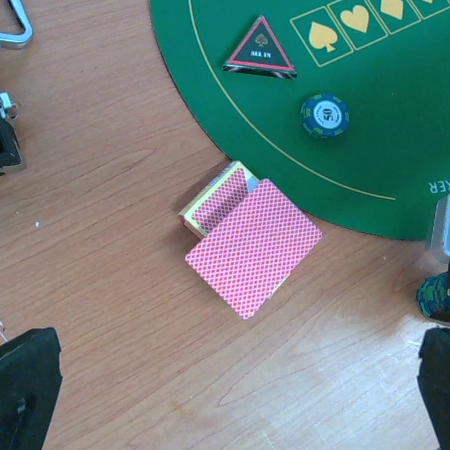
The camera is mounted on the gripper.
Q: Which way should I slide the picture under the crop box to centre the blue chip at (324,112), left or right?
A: Left.
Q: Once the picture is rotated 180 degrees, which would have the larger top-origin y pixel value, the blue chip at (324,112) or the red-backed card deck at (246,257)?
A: The blue chip.
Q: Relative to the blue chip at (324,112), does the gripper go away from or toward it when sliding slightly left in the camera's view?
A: Away from.
